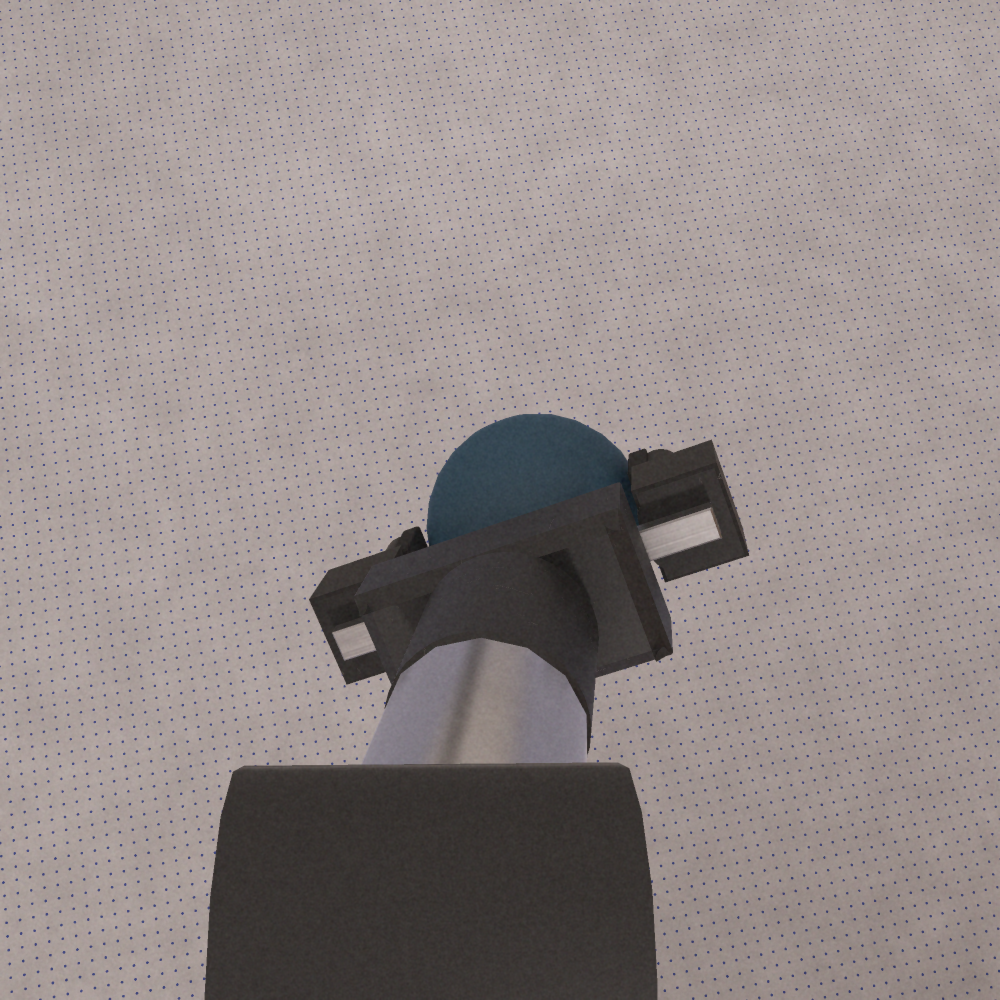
Input: Please tell me the depth of the spot at pixel [40, 588] as seen from the camera. In feet, please. Answer in a sentence.
Output: The distance from the camera to the spot at pixel [40, 588] is 4.4 ft.
Input: what depth is the spot at pixel [404, 975] at
In feet, please. Answer in a sentence.
Output: The distance between the lens and the spot at pixel [404, 975] is 0.6 ft.
Input: Please tell me the depth of the spot at pixel [959, 122] as seen from the camera. In feet, please. Answer in a sentence.
Output: The camera is separated from the spot at pixel [959, 122] by 5.2 ft.
Input: What is the depth value of the spot at pixel [463, 804], in feet? Answer in a sentence.
Output: In this image, the depth of the spot at pixel [463, 804] is roughly 0.6 ft.
